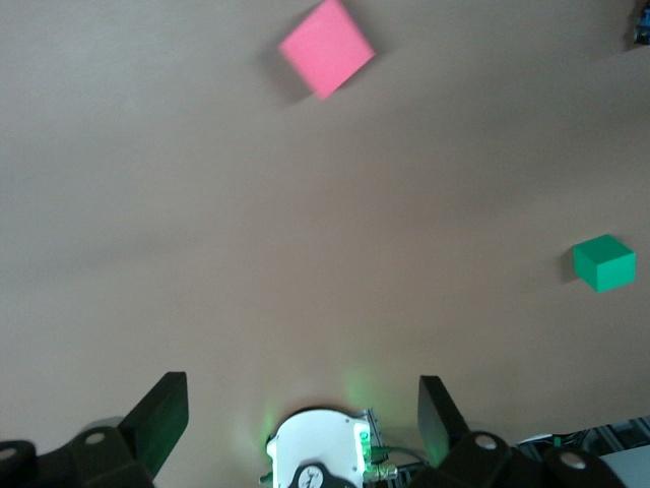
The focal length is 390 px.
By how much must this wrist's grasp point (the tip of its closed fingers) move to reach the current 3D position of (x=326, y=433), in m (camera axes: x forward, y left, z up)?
(0.477, -0.008, -0.240)

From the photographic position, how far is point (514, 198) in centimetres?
49.8

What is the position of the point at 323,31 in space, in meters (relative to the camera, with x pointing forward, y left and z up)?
(0.334, 0.004, 0.186)

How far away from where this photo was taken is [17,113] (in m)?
0.402

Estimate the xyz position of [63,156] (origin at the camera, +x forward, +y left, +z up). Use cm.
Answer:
(42.7, 29.0, 10.1)

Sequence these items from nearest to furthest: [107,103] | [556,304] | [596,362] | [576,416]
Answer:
[107,103], [556,304], [596,362], [576,416]

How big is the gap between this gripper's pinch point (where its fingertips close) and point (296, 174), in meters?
0.331

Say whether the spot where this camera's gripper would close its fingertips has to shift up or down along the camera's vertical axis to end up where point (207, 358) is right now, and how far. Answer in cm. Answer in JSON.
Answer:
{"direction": "down", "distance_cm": 10.4}

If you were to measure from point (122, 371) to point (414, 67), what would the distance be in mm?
581

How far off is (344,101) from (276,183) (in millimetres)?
120

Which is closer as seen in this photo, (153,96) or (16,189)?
(153,96)

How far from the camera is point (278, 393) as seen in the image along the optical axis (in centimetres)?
64.4

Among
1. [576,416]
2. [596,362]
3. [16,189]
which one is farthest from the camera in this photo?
[576,416]

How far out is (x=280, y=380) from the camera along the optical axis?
2.062 ft

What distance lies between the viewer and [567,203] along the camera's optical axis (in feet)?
1.669

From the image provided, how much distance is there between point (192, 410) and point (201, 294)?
0.791 feet

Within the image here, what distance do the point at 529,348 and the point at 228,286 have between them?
48.9cm

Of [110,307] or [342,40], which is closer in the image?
[342,40]

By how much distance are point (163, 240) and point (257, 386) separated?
0.944ft

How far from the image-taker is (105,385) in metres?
0.605

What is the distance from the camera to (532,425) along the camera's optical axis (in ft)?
2.448

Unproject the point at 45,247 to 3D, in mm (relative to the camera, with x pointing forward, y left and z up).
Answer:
(480, 348, 1)

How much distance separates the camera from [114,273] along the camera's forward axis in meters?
0.506

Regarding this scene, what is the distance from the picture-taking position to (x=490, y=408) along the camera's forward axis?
0.708 metres

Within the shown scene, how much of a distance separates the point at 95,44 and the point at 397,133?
1.041 feet

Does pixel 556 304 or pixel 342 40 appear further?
pixel 556 304

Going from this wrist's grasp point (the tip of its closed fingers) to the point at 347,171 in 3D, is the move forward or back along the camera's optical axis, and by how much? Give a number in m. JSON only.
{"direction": "forward", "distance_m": 0.297}
